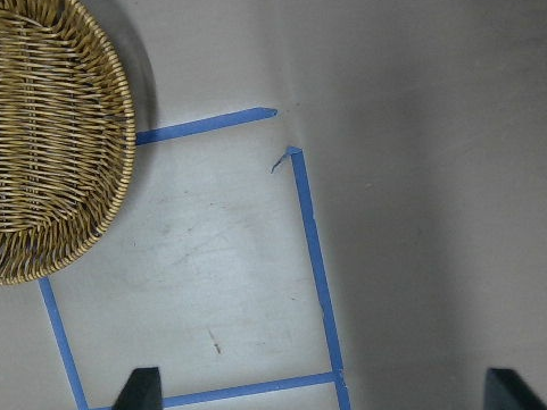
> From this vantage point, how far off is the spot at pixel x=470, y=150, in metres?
approx. 0.410 metres
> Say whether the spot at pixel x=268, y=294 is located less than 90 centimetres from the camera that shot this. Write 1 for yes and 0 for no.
1
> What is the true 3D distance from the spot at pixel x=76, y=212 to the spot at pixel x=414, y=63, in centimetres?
approx. 29.0 centimetres
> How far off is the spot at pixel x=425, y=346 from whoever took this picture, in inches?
approx. 17.6 inches
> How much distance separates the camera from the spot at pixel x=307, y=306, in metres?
approx. 0.443 metres
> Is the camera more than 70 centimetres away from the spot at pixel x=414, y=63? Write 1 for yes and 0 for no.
0
